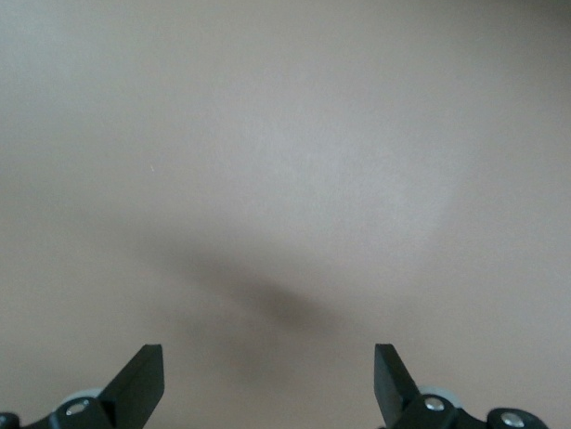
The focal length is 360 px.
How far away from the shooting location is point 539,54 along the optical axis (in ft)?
0.94

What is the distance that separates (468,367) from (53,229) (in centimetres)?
37.0

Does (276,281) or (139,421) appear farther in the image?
(276,281)

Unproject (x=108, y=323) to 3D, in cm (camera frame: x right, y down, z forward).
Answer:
(-15.1, 9.3, 30.7)

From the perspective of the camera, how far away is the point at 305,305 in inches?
11.91

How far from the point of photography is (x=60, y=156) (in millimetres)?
301

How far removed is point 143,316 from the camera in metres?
0.31

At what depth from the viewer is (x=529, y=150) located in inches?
11.46

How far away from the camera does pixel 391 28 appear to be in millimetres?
289

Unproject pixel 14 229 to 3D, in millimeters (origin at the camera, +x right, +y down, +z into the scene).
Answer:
(-228, 13, 305)

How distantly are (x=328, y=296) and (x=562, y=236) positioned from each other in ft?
0.66

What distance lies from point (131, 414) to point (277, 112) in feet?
0.77

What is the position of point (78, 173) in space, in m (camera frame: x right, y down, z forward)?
(-0.172, -0.034, 0.301)

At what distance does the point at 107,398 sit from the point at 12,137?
0.28m

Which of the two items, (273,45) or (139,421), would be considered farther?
(273,45)

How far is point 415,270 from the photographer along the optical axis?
0.30 metres

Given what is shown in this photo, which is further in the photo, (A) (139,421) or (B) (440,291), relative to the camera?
(B) (440,291)

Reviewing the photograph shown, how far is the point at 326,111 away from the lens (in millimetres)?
294

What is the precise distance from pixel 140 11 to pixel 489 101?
294 millimetres

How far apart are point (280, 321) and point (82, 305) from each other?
169mm

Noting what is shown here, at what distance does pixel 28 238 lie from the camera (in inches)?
12.01
